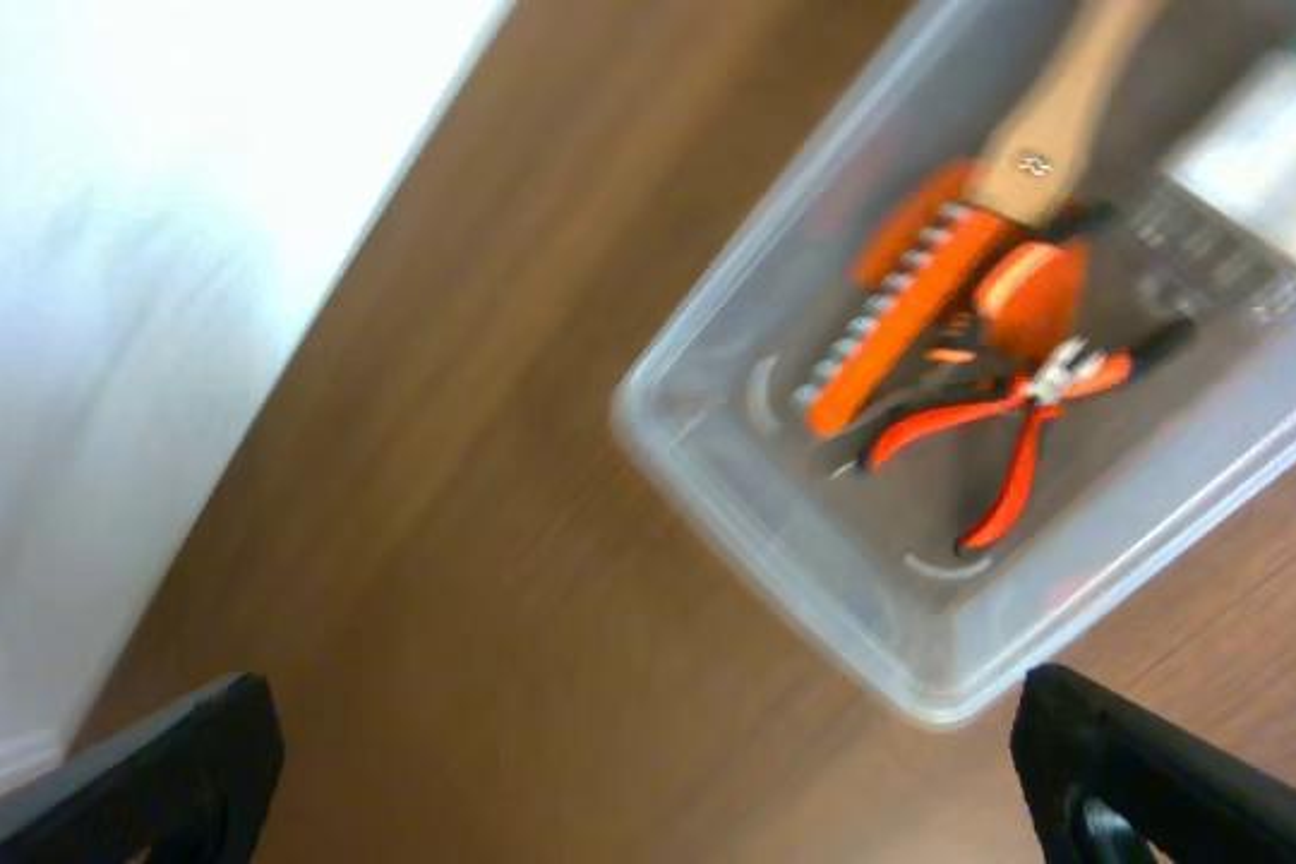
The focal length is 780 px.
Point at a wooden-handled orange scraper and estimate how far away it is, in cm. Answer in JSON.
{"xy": [990, 200], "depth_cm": 34.4}
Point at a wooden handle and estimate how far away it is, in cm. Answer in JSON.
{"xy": [1042, 140], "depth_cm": 33.3}
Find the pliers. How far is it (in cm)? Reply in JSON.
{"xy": [1086, 370], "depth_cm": 33.2}
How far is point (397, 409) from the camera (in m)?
0.506
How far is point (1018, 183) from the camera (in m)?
0.338
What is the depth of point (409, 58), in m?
0.436
